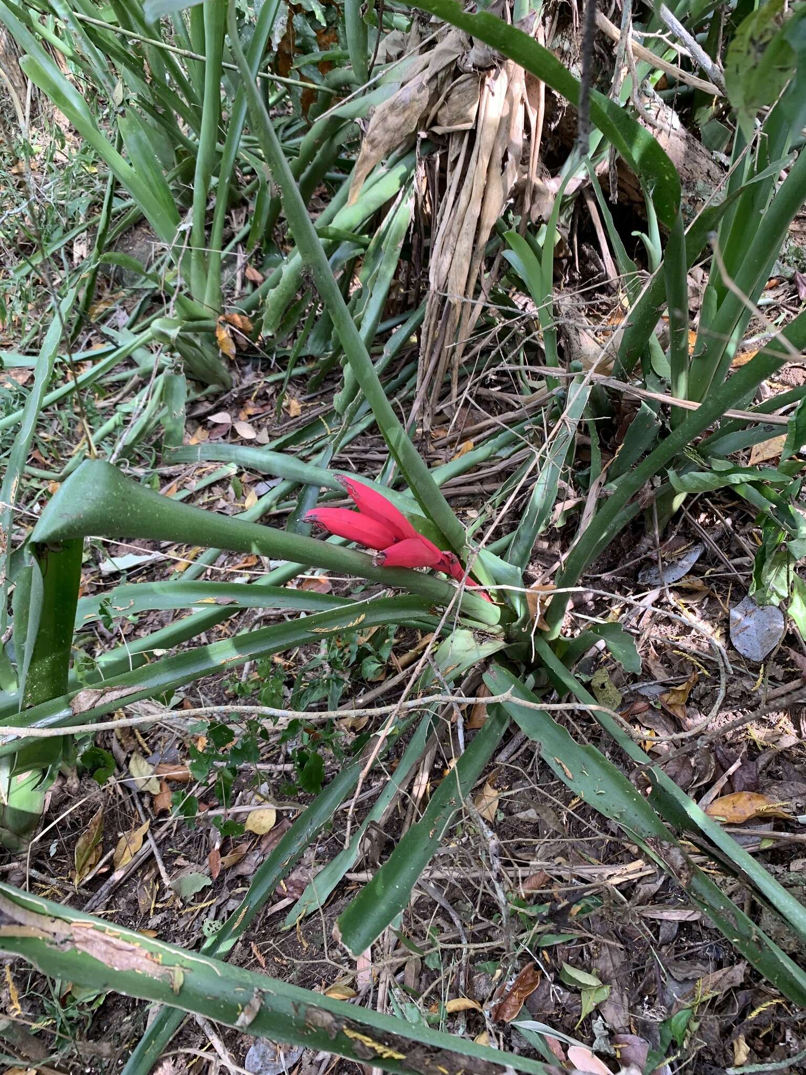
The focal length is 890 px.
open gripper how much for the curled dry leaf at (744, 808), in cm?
3.0
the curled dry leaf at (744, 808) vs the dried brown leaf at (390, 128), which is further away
dried brown leaf
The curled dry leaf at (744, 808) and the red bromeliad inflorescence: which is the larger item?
red bromeliad inflorescence
